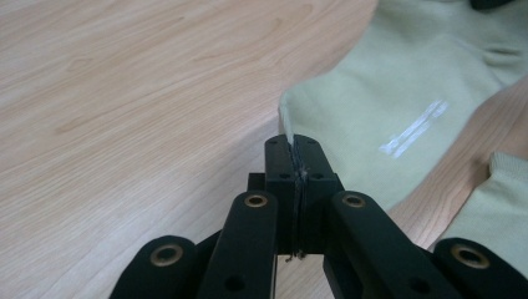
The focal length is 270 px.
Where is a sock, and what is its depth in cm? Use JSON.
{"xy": [438, 54], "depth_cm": 14.8}
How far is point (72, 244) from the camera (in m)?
0.157
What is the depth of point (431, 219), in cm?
17.3
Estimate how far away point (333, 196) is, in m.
0.081
